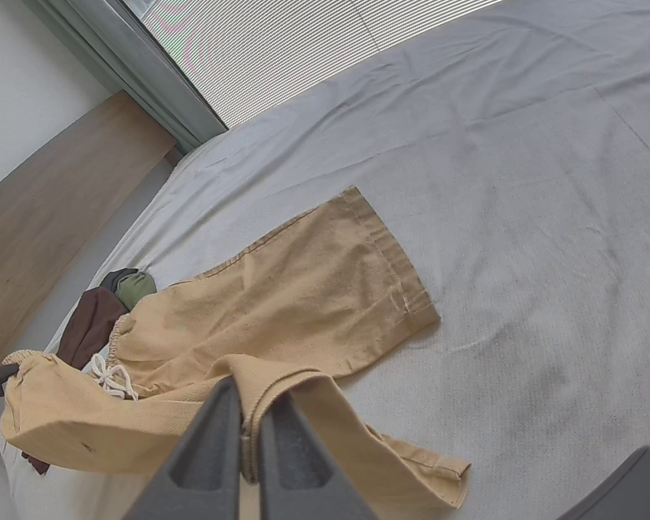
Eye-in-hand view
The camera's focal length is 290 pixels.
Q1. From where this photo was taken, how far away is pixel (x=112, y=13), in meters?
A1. 0.704

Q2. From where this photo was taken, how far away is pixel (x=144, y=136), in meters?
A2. 1.078

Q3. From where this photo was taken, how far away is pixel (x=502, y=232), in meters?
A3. 0.266

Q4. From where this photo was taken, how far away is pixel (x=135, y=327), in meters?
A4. 0.376

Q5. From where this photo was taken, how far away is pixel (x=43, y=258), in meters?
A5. 0.662

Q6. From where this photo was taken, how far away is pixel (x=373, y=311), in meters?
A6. 0.268

